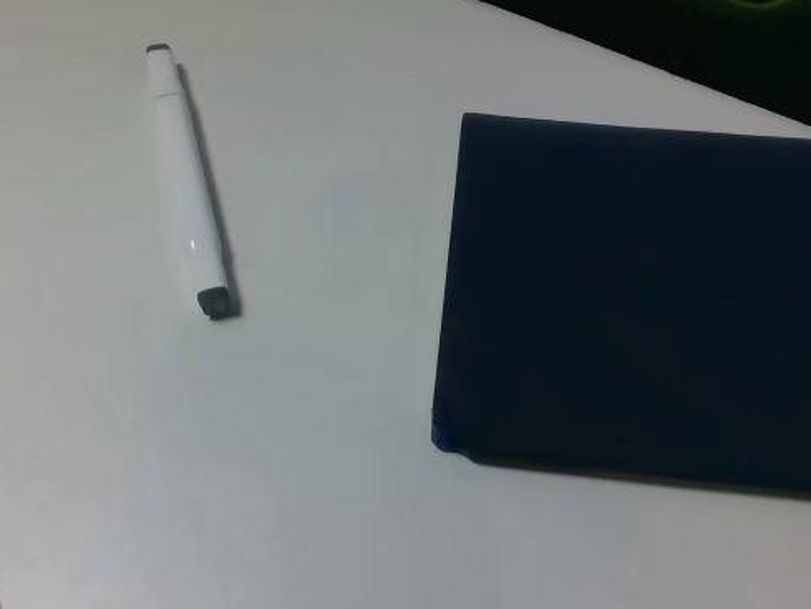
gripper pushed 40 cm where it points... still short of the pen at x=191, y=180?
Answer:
no
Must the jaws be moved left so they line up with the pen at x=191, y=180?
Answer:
yes
